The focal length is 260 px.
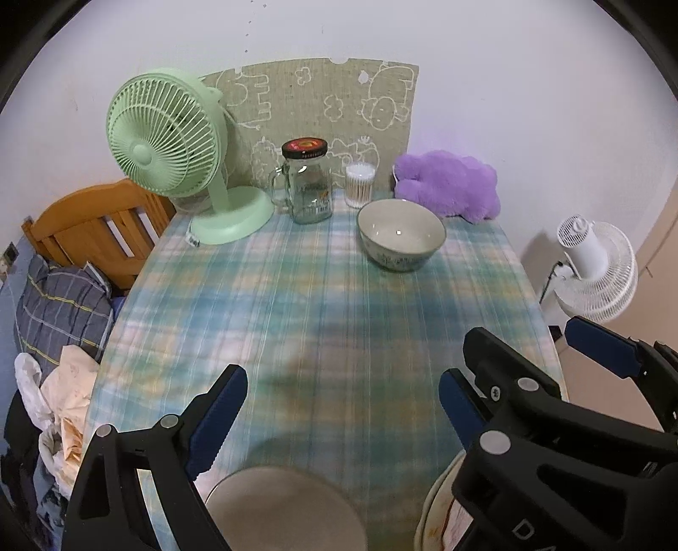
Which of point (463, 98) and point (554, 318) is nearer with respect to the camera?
point (463, 98)

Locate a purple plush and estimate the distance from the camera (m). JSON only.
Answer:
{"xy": [449, 185], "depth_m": 0.418}

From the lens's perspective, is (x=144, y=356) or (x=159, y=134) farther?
(x=144, y=356)

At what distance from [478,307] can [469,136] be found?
35.1 centimetres

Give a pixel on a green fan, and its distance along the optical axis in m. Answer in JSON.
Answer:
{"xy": [170, 140], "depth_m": 0.221}

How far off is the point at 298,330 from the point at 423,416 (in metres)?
0.182

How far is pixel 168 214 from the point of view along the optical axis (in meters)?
0.523

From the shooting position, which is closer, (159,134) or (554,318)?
(159,134)

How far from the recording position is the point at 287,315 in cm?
33.4

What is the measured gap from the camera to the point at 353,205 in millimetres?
478

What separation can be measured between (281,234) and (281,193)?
0.142m

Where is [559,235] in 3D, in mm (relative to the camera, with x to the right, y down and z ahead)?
(513, -142, 440)

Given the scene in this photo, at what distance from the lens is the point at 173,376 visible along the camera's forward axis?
0.275m

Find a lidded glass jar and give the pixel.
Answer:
(307, 182)

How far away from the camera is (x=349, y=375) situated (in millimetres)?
288

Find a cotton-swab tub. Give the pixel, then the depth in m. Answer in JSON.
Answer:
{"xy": [359, 185], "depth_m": 0.436}

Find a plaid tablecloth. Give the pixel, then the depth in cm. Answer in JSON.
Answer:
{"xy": [297, 305], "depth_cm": 34.4}

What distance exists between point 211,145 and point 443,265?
1.245 feet

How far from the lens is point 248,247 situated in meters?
0.411

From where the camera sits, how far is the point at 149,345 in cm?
29.7

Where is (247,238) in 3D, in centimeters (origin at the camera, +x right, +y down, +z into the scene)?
(-16.3, -9.9, 42.5)

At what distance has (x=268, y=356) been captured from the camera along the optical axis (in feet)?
0.982
